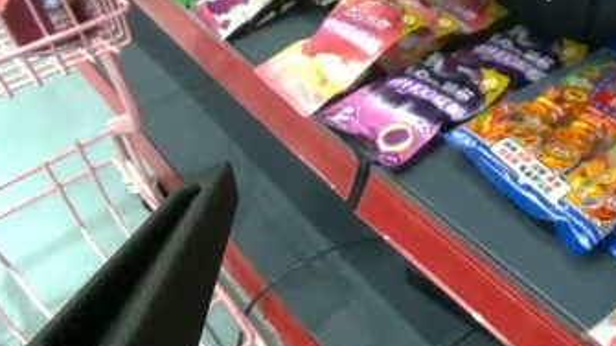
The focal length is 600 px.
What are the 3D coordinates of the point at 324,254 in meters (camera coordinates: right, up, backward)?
(0.030, -0.130, -0.966)

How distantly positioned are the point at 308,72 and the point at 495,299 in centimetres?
31.1

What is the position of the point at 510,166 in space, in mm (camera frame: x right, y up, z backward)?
(152, 5, -440)

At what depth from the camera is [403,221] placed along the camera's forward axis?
0.485 m

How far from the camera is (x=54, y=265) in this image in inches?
46.85

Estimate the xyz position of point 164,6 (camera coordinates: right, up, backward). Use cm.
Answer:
(-17.5, 20.9, -82.8)

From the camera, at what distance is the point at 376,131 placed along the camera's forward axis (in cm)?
52.7

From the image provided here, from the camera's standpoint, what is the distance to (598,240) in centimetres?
38.1

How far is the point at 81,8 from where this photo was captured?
0.490 metres

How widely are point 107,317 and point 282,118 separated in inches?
21.00

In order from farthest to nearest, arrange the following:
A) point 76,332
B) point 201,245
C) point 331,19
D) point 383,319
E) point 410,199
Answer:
point 383,319 → point 331,19 → point 410,199 → point 201,245 → point 76,332

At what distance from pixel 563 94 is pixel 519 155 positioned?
8.8 centimetres

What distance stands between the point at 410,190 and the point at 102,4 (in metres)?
0.271

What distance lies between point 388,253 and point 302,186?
0.707 ft

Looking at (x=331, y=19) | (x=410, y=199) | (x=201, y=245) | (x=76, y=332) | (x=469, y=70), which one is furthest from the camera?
(x=331, y=19)

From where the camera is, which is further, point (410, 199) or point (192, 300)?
point (410, 199)

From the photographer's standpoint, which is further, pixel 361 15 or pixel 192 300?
pixel 361 15

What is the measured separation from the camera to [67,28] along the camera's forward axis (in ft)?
1.612

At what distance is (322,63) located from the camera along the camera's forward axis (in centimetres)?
62.0

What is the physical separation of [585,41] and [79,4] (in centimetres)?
46.8

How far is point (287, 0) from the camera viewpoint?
0.733 meters

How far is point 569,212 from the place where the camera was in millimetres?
397

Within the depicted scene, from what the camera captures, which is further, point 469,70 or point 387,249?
point 387,249
